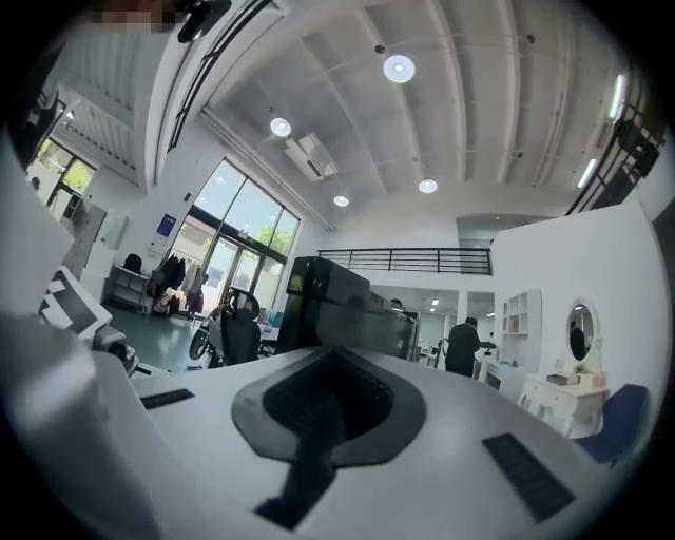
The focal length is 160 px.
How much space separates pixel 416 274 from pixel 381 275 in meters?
1.09

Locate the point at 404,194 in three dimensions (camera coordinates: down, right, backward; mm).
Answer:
(-2750, 2534, -5338)

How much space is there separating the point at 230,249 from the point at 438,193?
6.90 meters

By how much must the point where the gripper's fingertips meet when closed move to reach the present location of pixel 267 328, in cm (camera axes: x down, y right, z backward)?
(76.2, -92.7, -189.3)

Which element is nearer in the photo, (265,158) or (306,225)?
(265,158)

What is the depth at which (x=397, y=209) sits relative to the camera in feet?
17.58

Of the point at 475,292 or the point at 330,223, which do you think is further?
the point at 330,223

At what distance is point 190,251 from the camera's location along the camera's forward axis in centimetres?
310.5

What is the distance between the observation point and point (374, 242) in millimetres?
5505

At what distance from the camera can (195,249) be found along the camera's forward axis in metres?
3.22

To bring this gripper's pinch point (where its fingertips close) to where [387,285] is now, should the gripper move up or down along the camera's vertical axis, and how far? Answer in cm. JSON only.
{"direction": "down", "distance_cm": 46.2}

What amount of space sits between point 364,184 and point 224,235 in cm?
493.3

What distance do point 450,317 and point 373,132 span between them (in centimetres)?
597.2

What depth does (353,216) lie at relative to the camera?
626.1 cm

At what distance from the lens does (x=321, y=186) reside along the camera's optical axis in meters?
5.78

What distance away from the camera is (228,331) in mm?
937

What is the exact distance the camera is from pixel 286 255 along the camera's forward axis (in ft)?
18.63

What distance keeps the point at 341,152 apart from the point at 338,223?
2829 millimetres

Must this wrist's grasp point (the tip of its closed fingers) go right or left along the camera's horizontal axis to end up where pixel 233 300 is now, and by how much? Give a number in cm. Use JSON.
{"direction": "left", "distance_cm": 64.1}

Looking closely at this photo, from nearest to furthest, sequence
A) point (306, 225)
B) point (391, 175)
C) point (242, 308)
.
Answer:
point (242, 308) → point (391, 175) → point (306, 225)

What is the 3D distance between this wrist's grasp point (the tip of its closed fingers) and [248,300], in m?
0.94

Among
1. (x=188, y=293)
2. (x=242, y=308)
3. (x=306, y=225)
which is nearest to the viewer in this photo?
(x=242, y=308)

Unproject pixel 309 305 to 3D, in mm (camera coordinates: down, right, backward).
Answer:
(27, -20, -115)

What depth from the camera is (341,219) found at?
6557 millimetres

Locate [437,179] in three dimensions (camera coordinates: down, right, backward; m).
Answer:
(-3.008, 3.415, -4.454)

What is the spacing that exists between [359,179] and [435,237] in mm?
3278
